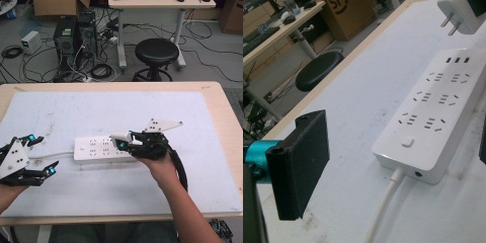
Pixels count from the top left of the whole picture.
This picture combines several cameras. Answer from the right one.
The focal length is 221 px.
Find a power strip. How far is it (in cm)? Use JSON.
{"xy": [438, 116], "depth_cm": 26.6}
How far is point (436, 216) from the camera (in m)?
0.218
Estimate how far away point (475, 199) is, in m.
0.215
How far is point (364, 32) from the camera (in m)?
2.591
